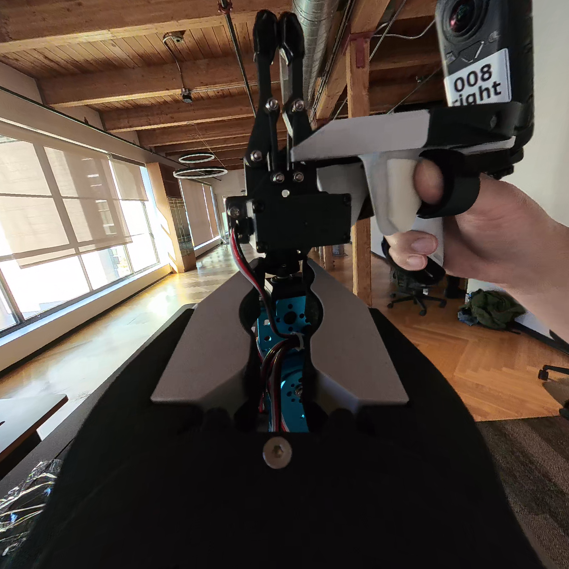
Question: Looking at this photo, is the office chair at (416,293) farther from the camera than the green bag at (491,309)? Answer yes or no.
Answer: yes

Question: Could you estimate how far the spot at (535,293) is from the camera?
Answer: approx. 0.5 ft

Question: What is the true 3D distance from the spot at (346,115) to the green bag at (491,309)?
Answer: approx. 14.4 ft

Question: Please give distance of the office chair at (416,293) from the wooden post at (359,259).
Answer: approx. 3.2 ft

Question: In this picture, how far from the camera is the wooden post at (359,259)?
Answer: approx. 9.8 ft

Question: Give me the depth of the spot at (390,148).
Answer: approx. 0.4 ft

